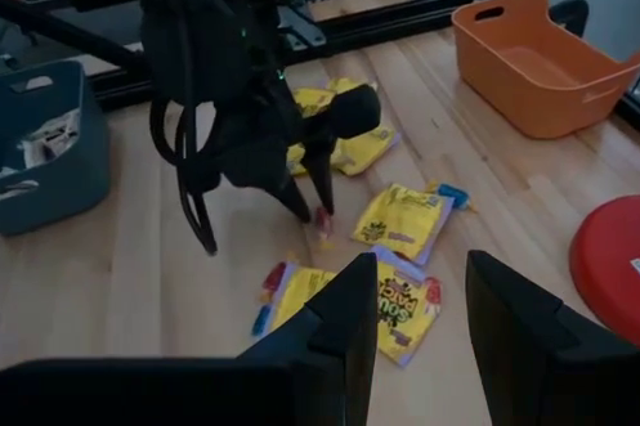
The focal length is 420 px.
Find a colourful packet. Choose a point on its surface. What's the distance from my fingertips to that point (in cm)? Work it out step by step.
Where the fingertips would meet: at (412, 267), depth ≈ 10.9 cm
Colourful packet: at (403, 218), depth ≈ 39.5 cm
Forward = object depth - fingertip depth = 39.5 - 10.9 = 28.6 cm
Right of the fingertips ≈ 1.9 cm
Down from the fingertips ≈ 0.2 cm
Straight-line distance = √(forward² + right² + down²) = √(28.6² + 1.9² + 0.2²) = 28.7 cm
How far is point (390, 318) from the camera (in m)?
0.332
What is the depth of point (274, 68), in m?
0.330
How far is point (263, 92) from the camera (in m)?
0.309
